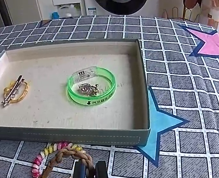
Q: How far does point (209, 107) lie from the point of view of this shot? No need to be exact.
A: Depth: 28 centimeters.
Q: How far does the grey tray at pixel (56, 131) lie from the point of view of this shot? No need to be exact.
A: Depth: 22 centimeters.
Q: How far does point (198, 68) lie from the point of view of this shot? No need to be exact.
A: Depth: 35 centimeters.
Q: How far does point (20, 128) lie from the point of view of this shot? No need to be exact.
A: Depth: 22 centimeters.
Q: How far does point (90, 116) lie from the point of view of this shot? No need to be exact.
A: Depth: 27 centimeters.
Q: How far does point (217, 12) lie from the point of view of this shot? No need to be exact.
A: Depth: 91 centimeters.
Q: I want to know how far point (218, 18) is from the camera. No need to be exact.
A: Its depth is about 93 centimeters.
